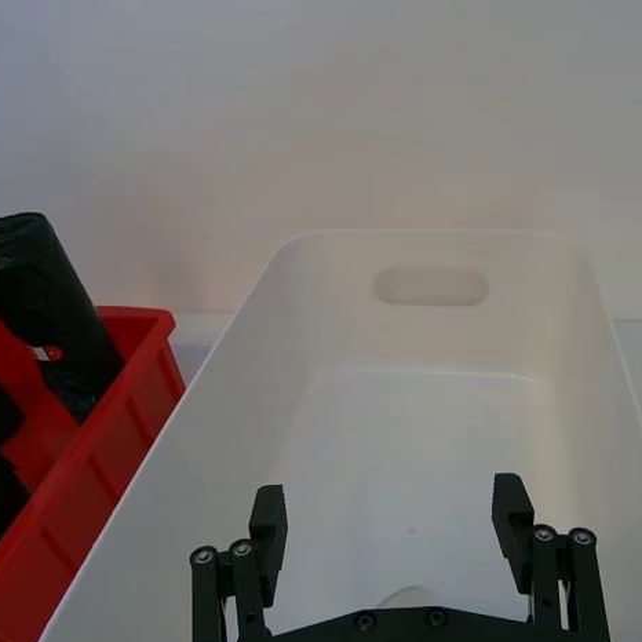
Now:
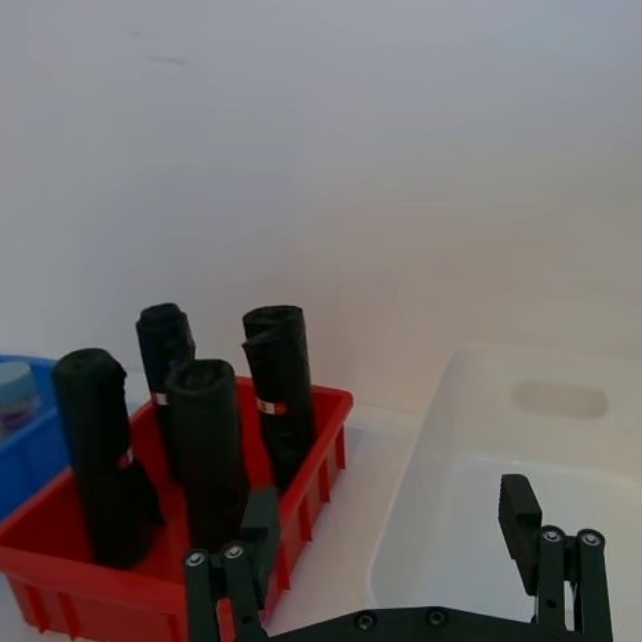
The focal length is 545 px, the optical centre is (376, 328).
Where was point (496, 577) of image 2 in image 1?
[345, 521]
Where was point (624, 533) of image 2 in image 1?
[505, 443]
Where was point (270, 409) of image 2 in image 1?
[41, 355]
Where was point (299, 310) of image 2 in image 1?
[40, 217]
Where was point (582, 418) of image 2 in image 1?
[456, 306]
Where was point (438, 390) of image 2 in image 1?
[248, 302]
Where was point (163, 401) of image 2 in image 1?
out of view
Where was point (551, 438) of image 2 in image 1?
[424, 334]
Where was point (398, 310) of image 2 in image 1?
[230, 193]
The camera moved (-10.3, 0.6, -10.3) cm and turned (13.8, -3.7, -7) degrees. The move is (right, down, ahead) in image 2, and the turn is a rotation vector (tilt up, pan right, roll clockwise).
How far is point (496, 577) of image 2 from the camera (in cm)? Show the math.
In image 1: (345, 521)
Lens distortion: small
Corrected for the turn = (345, 521) rotated by (-13.8, 3.7, 7) degrees = (344, 681)
Parallax in x = 344 - 496 = -152 px
Pixels from centre = 344 - 376 = -32 px
Depth = (focal length * move right - pixels from centre * move ahead) / parallax = (545 * (-10.3) - (-32) * (-10.3)) / (-152) = (-5613.5 - 329.6) / (-152) = -5943.1 / (-152) = 39.1 cm
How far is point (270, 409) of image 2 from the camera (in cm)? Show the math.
In image 1: (41, 355)
Lens distortion: small
Corrected for the turn = (41, 355) rotated by (-13.8, 3.7, 7) degrees = (69, 447)
Parallax in x = 69 - 270 = -201 px
Pixels from centre = 69 - 376 = -307 px
Depth = (focal length * move right - pixels from centre * move ahead) / parallax = (545 * (-10.3) - (-307) * (-10.3)) / (-201) = (-5613.5 - 3162.1) / (-201) = -8775.6 / (-201) = 43.7 cm
